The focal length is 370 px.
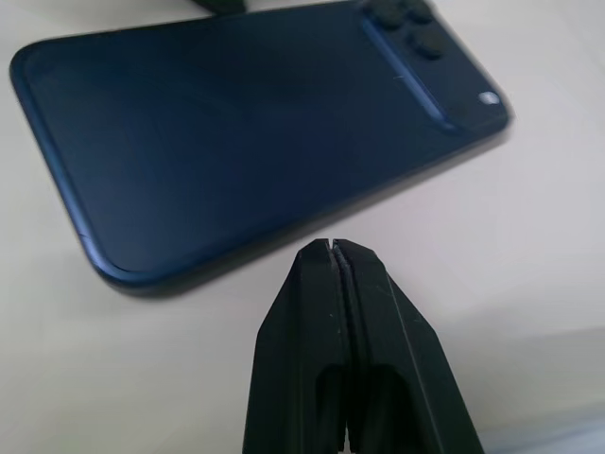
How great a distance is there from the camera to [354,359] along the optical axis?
61mm

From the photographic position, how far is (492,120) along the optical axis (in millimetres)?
150

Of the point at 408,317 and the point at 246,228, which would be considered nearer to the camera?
the point at 408,317

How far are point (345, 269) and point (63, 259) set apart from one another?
0.229ft

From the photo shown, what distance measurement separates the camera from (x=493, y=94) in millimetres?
156

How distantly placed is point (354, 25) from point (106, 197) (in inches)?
4.58

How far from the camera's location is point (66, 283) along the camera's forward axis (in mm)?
91

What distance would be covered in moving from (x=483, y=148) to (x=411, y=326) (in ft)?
0.372

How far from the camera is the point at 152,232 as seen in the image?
0.091 m

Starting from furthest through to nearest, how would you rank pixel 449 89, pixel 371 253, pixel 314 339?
pixel 449 89
pixel 371 253
pixel 314 339

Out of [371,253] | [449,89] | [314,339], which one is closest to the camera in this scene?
[314,339]

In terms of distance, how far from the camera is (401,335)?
0.205 ft

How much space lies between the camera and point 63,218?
3.74 inches

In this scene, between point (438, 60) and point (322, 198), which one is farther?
point (438, 60)

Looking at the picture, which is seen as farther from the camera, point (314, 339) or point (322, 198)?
point (322, 198)

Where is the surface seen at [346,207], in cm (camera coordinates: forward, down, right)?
(11.5, -0.6, 1.5)

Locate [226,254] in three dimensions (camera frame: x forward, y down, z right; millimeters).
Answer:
(96, 7, -18)

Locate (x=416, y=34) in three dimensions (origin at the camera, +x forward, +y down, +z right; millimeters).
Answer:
(152, -79, 49)

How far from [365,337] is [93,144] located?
0.085m

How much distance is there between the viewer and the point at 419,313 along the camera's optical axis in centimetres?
6.8

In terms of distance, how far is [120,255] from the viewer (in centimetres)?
8.8

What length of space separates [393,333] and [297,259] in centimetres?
3.0
